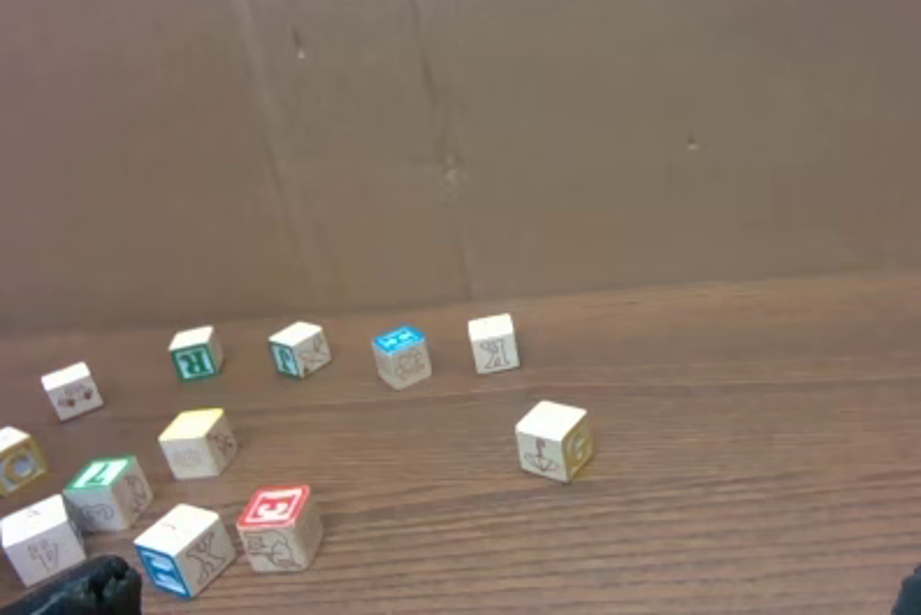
Operator: In photo terms, if a rope tied to the red-faced cube @ (281, 521) is pulled leftwards, does the red-faced cube @ (281, 521) move away from the centre or toward the centre?
Robot: Away from the centre.
Operator: Should the operator aim the camera further left or right to frame the red-faced cube @ (281, 521) in the middle?
Robot: Left.
